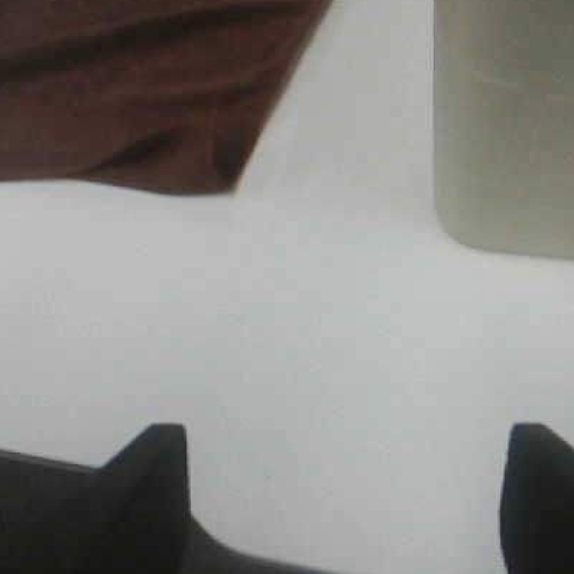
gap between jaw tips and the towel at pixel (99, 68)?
Approximately 43.1cm.
